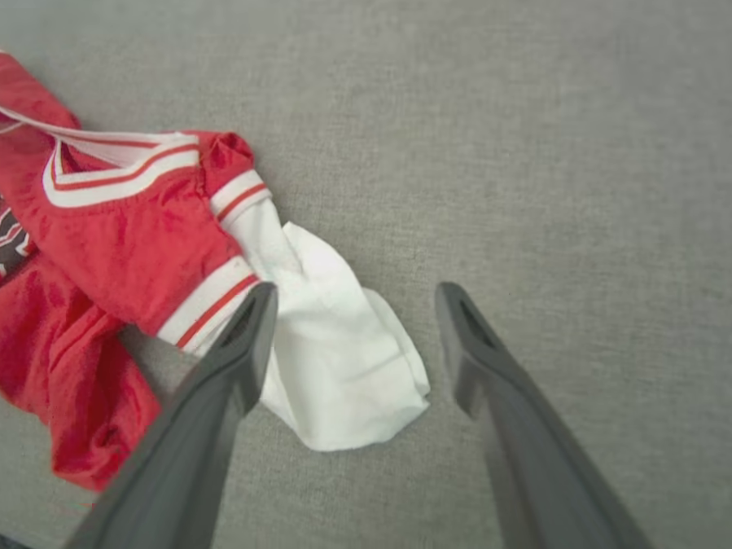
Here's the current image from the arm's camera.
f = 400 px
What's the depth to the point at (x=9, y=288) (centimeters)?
Depth: 18.8 centimeters.
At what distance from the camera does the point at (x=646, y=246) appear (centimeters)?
17.2 centimeters from the camera.
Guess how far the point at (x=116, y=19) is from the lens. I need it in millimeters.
The depth is 297 millimeters.
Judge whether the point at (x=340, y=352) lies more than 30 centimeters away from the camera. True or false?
False.
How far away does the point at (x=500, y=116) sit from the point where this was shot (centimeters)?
Around 20.3 centimeters.
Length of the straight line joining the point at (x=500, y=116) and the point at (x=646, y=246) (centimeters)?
I get 9.2 centimeters.
